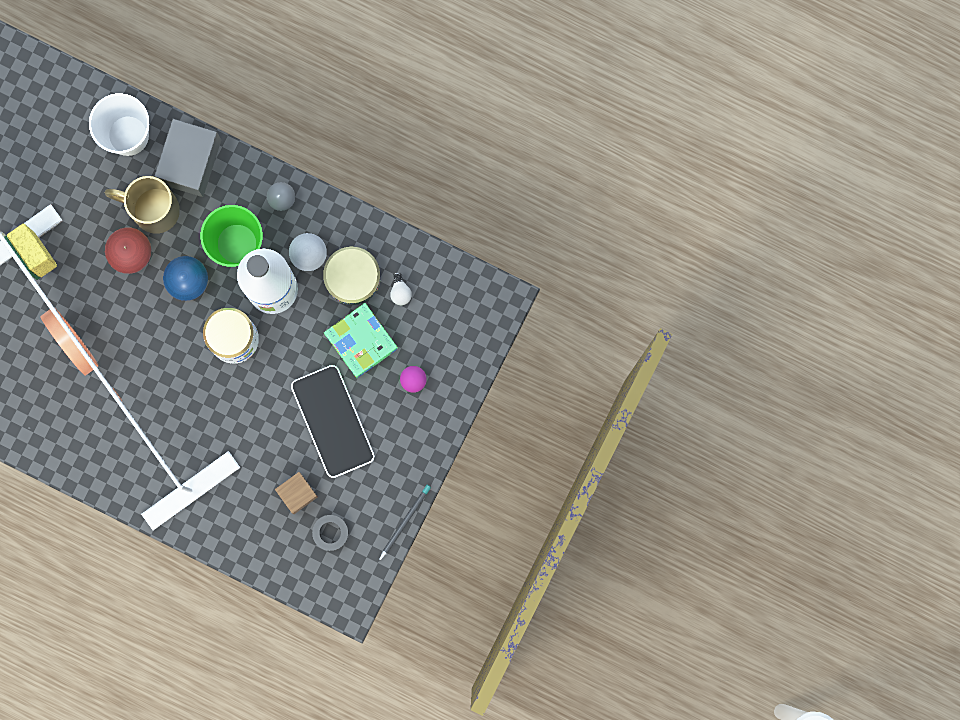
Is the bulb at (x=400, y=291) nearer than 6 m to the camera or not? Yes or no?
yes
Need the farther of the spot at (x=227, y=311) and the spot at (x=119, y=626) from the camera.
the spot at (x=119, y=626)
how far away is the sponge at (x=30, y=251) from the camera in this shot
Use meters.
4.16 m
